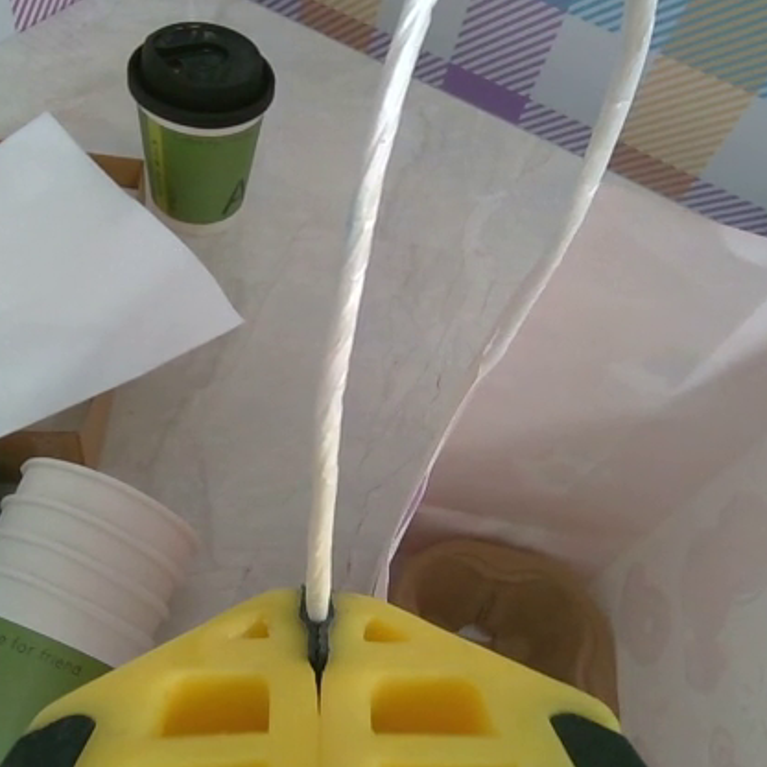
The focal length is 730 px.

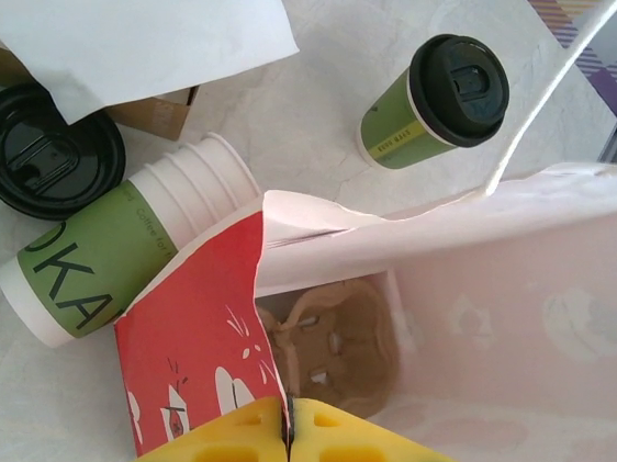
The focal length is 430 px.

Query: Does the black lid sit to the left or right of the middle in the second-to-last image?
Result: Left.
